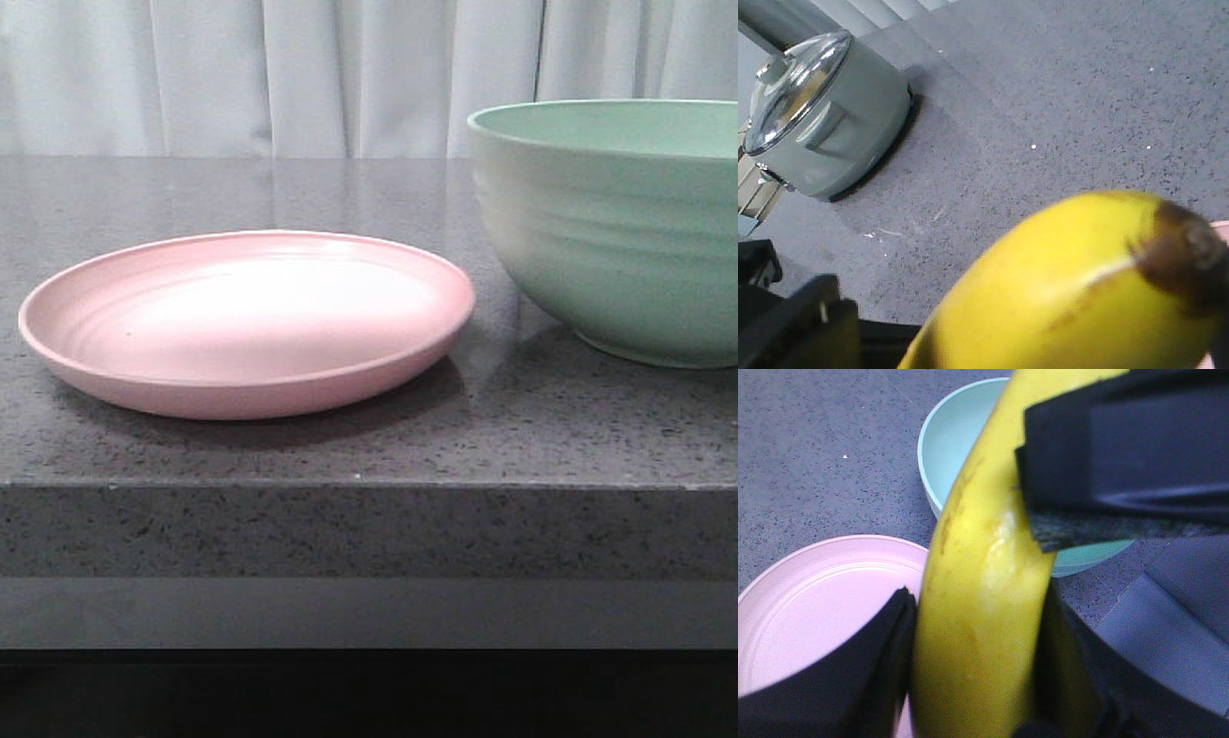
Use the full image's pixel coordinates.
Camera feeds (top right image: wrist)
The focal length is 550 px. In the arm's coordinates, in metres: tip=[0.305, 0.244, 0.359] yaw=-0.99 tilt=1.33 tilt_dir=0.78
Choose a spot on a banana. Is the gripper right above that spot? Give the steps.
Banana: pixel (1075, 317)
Going straight down, the gripper lands at: (1030, 310)
Gap right in the picture ≈ 0.022 m
Gap up in the picture ≈ -0.021 m
Picture right, in the arm's axes = (cos(yaw), sin(yaw)) = (cos(-0.99), sin(-0.99)) = (0.549, -0.836)
Picture up, in the arm's axes = (-sin(yaw), cos(yaw)) = (0.836, 0.549)
Move = gap right × picture right + gap up × picture up = 0.022 × (0.549, -0.836) + (-0.021) × (0.836, 0.549) = (-0.005, -0.030) m
Target = tip + move = (0.305, 0.244) + (-0.005, -0.030) = (0.300, 0.214) m
Distance to move = √((-0.005)² + (-0.030)²) = 0.030 m
Lined up (within 0.02 m)? 0.030 ≥ 0.02, so no
